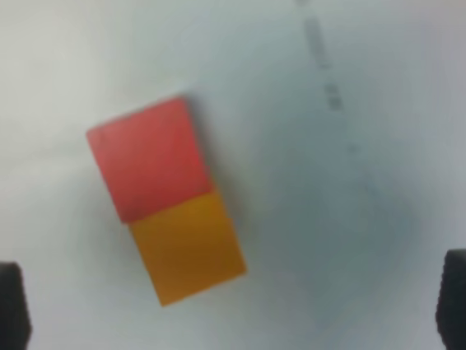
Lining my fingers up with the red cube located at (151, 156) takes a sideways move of 2.6 centimetres to the left.
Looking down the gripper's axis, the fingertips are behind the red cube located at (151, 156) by 8.1 centimetres.
